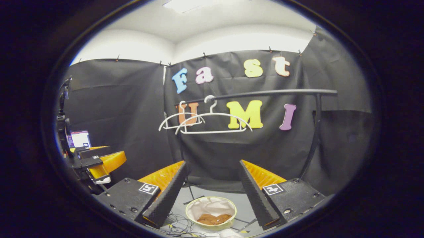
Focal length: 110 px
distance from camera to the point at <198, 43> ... 147 cm
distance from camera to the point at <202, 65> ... 115 cm
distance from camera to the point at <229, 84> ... 106 cm
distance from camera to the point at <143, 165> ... 101 cm
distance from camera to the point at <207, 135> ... 112 cm
